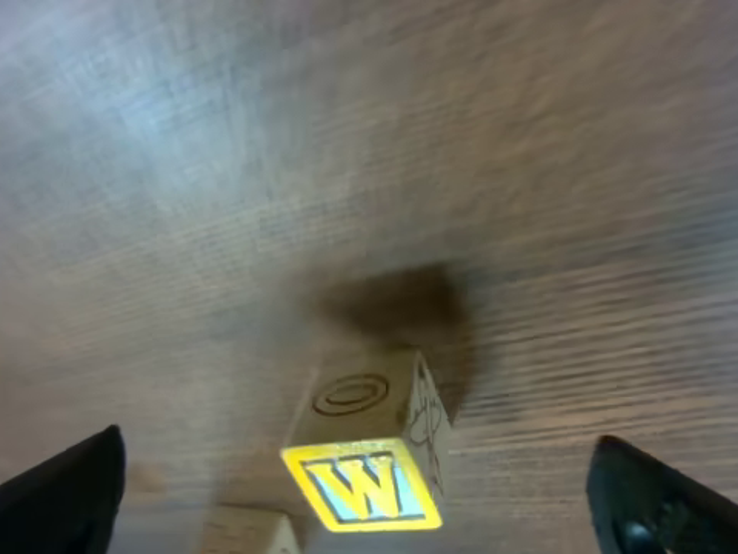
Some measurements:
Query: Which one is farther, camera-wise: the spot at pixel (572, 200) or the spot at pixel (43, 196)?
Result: spot at pixel (43, 196)
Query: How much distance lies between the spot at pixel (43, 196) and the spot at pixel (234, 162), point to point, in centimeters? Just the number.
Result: 5.6
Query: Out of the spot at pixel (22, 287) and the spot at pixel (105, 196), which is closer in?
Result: spot at pixel (105, 196)
